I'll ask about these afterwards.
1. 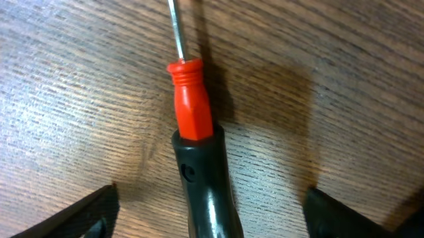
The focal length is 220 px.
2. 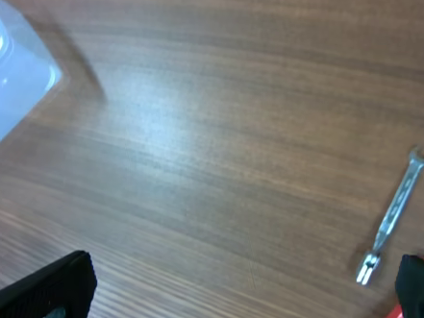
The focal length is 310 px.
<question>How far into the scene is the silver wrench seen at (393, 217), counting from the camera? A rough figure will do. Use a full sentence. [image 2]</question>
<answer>Looking through the camera, the silver wrench seen at (393, 217) is about 292 millimeters away.</answer>
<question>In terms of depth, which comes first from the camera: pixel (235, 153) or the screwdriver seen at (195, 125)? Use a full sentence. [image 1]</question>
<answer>Of the screwdriver seen at (195, 125) and pixel (235, 153), the one nearer the lens is the screwdriver seen at (195, 125).</answer>
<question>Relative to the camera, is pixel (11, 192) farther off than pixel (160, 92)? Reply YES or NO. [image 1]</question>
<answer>YES.</answer>
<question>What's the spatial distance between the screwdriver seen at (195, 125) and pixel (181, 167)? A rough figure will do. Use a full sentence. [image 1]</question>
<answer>Pixel (181, 167) lies at a distance from the screwdriver seen at (195, 125) of about 16 millimeters.</answer>
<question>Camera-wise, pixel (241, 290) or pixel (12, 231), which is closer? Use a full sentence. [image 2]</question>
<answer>In the depth comparison of pixel (241, 290) and pixel (12, 231), the closer one is pixel (241, 290).</answer>
